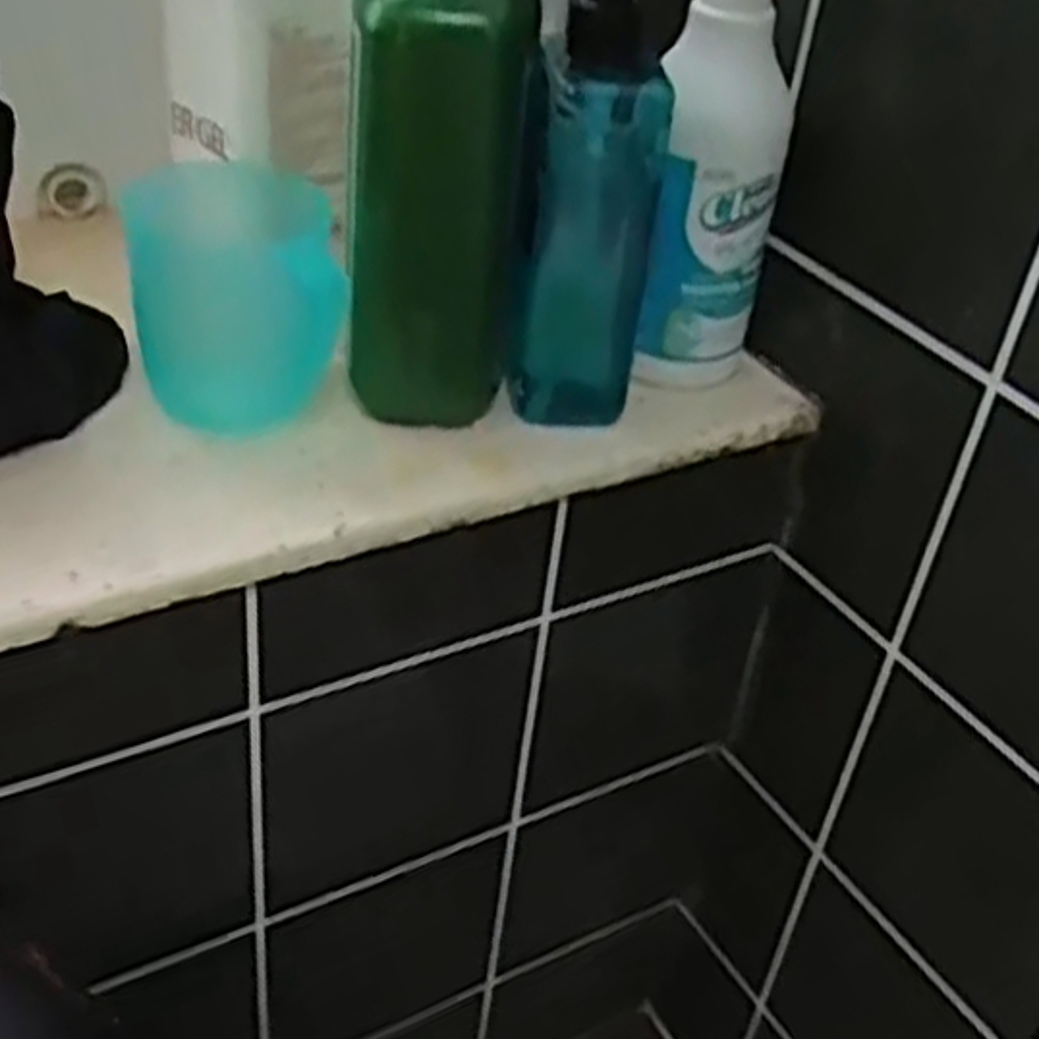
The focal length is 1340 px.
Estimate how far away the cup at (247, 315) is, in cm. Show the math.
Opposite edges: (233, 162), (233, 437)
True size ≈ 12.5 cm
Size in pixels = 437 - 162 = 275 px
Distance from the camera = focal length * true size / size in pixels = 1340 * 12.5 / 275 = 60.9 cm
